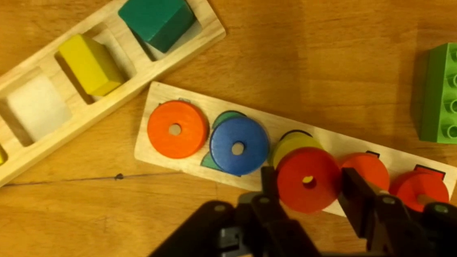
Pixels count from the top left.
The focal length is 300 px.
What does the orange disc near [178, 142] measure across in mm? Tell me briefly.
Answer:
The orange disc near [178, 142] is roughly 39 mm across.
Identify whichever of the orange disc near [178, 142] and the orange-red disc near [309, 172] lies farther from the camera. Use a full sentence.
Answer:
From the camera's viewpoint, the farther of the orange disc near [178, 142] and the orange-red disc near [309, 172] is the orange disc.
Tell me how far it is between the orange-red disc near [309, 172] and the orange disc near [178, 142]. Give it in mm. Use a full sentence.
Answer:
The actual distance between the orange-red disc near [309, 172] and the orange disc near [178, 142] is close to 87 mm.
